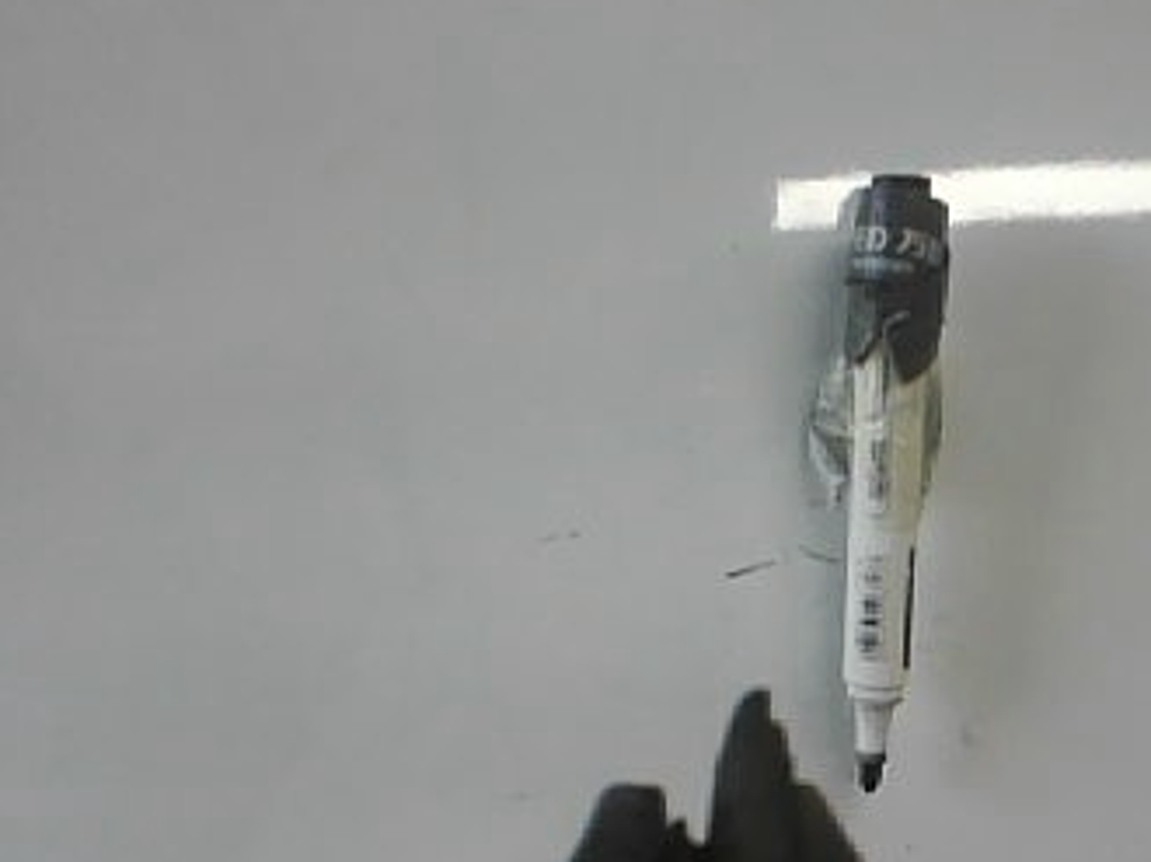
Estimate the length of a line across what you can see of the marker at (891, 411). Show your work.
True span: about 13.8 cm
Edge pixels: (877, 787), (901, 177)
Span in the image = sqrt((901 - 877)^2 + (787 - 177)^2) = 610 px
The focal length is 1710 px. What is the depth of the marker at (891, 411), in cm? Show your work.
Distance from the camera = focal length * true span / span in the image = 1710 * 13.8 / 610 = 38.7 cm
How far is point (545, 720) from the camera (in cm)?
39.9
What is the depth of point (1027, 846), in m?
0.406
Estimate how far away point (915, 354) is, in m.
0.361
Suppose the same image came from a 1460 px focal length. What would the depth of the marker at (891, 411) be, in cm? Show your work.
Distance from the camera = focal length * true span / span in the image = 1460 * 13.8 / 610 = 33.0 cm
